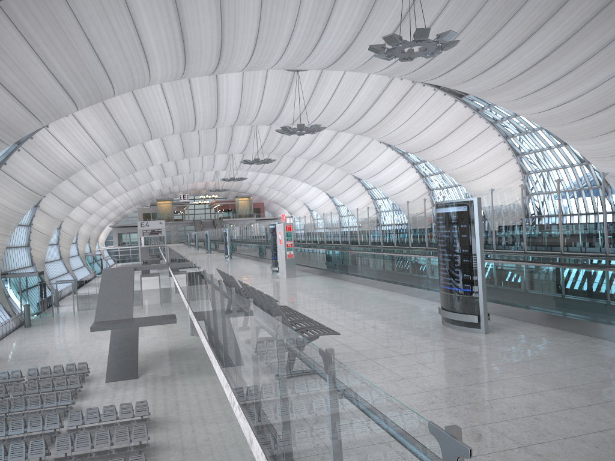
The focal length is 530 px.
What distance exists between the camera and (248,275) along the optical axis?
1942cm

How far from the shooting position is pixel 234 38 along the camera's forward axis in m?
27.9

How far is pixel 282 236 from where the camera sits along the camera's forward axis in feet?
58.4

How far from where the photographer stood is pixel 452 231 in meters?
7.65

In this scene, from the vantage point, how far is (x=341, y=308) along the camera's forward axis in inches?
406

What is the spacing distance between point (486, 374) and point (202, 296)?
4.63 m

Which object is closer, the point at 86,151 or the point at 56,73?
the point at 56,73

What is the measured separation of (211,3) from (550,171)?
36.6 metres

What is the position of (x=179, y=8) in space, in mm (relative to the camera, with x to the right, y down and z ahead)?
(-5947, -10320, 24700)

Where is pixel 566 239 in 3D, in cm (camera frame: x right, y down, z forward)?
(453, 16, 930)

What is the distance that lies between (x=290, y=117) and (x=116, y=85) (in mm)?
22660

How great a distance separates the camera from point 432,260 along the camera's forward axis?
35.5ft

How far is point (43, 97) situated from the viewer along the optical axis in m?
26.0

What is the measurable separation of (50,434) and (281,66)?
24.8m

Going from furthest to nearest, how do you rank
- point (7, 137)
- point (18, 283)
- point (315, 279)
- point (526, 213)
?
point (18, 283), point (7, 137), point (315, 279), point (526, 213)

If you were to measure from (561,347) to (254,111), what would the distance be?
43.2m

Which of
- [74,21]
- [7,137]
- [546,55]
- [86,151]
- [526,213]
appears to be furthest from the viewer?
[86,151]

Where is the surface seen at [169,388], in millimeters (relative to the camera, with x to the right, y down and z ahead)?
(-5995, 6857, 23165)

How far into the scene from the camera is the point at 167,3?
956 inches

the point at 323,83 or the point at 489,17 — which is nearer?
the point at 489,17

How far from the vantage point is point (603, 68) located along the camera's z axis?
32.2 metres

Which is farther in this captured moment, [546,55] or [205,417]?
[546,55]

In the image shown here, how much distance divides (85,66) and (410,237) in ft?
62.4
